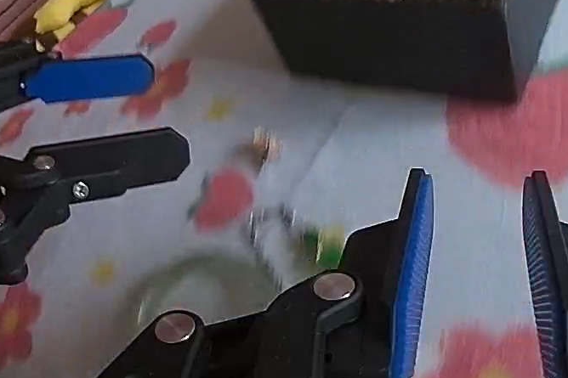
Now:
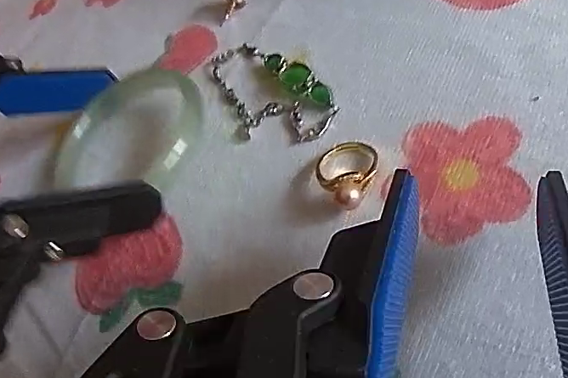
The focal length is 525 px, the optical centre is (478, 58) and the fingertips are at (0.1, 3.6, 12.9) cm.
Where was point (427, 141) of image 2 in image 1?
[463, 343]
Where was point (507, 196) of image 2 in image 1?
out of view
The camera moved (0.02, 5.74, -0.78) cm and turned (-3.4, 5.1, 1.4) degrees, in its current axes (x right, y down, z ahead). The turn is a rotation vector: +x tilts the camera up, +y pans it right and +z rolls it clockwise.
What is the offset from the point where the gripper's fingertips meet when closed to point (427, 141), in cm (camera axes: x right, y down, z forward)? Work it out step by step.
In image 1: (463, 343)
Lens distortion: too large to triangulate
Depth: about 16.2 cm
Right of the camera = (x - centre x) * depth / focal length = (427 - 478) * 16.2 / 525 = -1.6 cm
Down from the camera = (y - centre y) * depth / focal length = (141 - 58) * 16.2 / 525 = 2.6 cm
Offset = (right, down, depth) - fingertips = (-1.6, 2.6, 16.2) - (0.1, 3.6, 12.9) = (-1.7, -1.0, 3.3) cm
Between the fingers? no
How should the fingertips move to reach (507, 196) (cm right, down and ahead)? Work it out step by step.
In image 1: out of view, so can't triangulate
Depth: about 14.5 cm
Right of the camera = (x - centre x) * depth / focal length = (507 - 478) * 14.5 / 525 = 0.8 cm
Down from the camera = (y - centre y) * depth / focal length = (196 - 58) * 14.5 / 525 = 3.8 cm
Offset = (right, down, depth) - fingertips = (0.8, 3.8, 14.5) - (0.1, 3.6, 12.9) = (0.7, 0.2, 1.6) cm
Between the fingers? maybe
